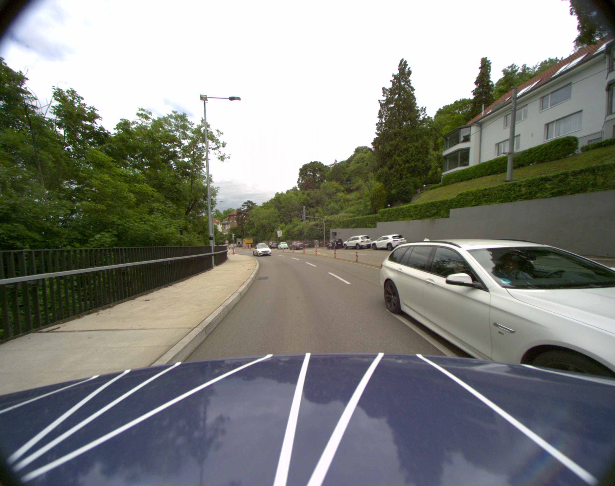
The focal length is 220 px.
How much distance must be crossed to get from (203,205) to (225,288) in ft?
42.4

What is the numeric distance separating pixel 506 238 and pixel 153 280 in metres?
18.5

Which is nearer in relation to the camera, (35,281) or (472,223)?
(35,281)

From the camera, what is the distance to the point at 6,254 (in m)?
6.45

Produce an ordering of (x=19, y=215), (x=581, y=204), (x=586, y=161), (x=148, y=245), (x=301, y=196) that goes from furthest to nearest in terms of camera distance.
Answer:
(x=301, y=196), (x=586, y=161), (x=581, y=204), (x=148, y=245), (x=19, y=215)

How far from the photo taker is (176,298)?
6185 millimetres

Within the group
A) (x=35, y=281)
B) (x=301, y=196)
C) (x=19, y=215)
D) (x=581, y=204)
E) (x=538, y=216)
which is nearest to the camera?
(x=35, y=281)

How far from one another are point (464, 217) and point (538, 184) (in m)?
4.53

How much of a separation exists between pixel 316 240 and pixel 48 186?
109 ft

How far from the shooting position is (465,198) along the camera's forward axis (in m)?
16.9

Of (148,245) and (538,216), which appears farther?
(538,216)

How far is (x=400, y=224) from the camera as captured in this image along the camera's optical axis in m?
23.8

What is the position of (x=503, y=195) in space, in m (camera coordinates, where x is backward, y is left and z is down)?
(-14.53, -13.13, -3.32)

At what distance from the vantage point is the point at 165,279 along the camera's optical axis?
7290 millimetres

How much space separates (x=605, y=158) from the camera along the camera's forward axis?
14.3 m

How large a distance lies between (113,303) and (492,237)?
19.2 meters

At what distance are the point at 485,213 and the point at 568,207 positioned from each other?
4.28m

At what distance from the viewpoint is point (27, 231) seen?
22.0ft

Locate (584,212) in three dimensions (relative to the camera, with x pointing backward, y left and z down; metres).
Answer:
(-10.06, -12.87, -1.53)

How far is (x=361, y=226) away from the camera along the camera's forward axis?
1255 inches

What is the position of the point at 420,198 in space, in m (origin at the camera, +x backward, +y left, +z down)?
(-30.39, -15.71, -6.59)

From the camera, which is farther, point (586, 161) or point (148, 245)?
point (586, 161)

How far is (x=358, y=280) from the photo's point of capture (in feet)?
28.4
